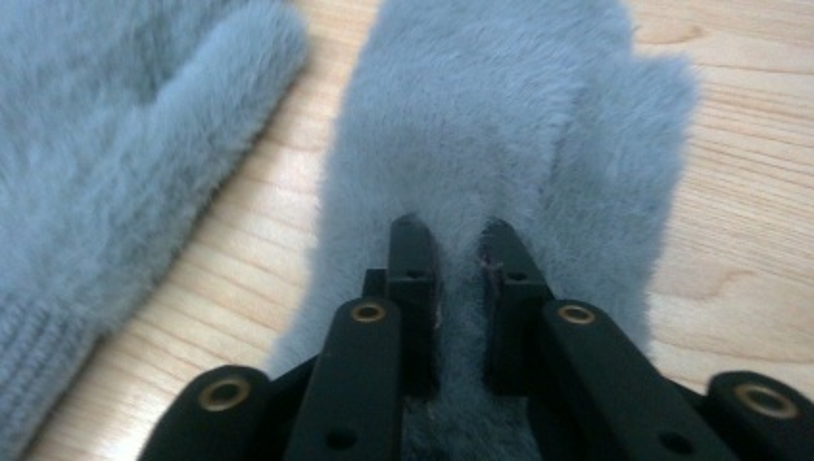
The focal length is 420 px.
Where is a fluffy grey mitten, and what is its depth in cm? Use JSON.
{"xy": [513, 121], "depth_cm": 12.5}
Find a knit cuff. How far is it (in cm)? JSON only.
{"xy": [47, 340], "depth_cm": 9.7}
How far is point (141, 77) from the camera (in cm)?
12.3
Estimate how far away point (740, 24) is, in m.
0.163
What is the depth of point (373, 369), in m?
0.058
